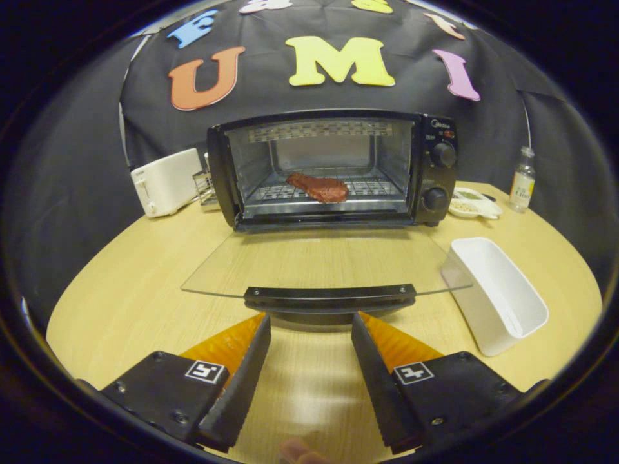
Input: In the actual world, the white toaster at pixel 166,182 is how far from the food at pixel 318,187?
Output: Around 393 millimeters.
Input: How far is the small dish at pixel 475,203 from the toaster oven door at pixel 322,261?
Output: About 375 millimeters.
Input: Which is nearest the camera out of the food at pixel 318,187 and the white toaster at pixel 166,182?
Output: the food
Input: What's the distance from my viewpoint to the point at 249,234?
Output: That's 324 millimeters.
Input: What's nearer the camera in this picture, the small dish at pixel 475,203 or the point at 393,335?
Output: The point at 393,335 is nearer the lens.
